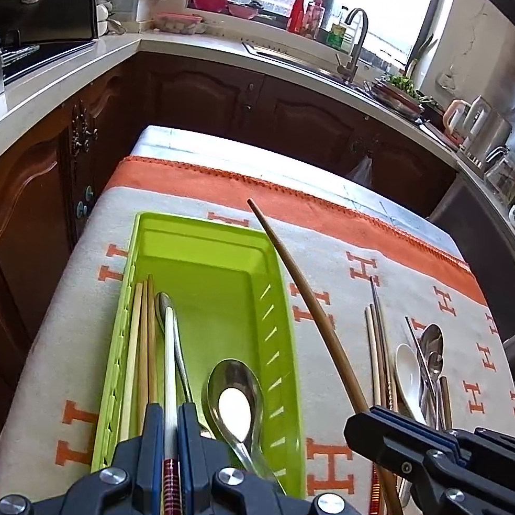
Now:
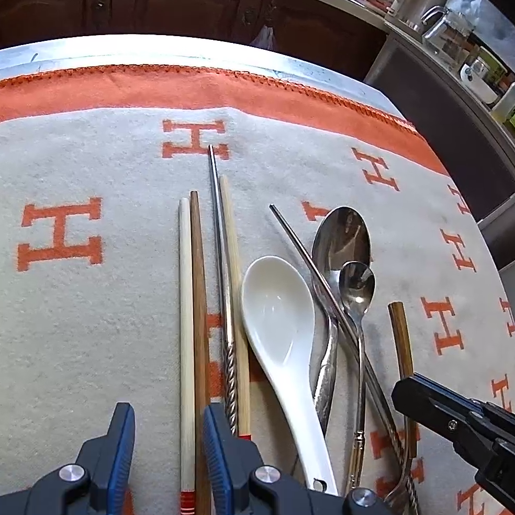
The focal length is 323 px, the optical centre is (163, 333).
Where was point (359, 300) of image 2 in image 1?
[436, 372]
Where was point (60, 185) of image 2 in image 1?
[306, 277]
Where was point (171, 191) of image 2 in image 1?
[358, 299]
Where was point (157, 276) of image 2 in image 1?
[358, 343]
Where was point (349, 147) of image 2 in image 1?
[432, 285]
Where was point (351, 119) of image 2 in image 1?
[433, 263]
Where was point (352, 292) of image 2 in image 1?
[433, 367]
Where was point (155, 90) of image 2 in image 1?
[336, 225]
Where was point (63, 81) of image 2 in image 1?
[280, 195]
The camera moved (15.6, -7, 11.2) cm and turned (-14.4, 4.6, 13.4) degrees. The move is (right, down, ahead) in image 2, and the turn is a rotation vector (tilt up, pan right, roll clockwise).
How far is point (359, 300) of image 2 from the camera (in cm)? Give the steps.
Same point in image 1: (436, 372)
Lens distortion: too large to triangulate
Depth: about 15.1 cm
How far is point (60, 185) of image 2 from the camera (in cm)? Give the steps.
Same point in image 1: (306, 277)
Lens distortion: too large to triangulate
Depth: about 17.0 cm
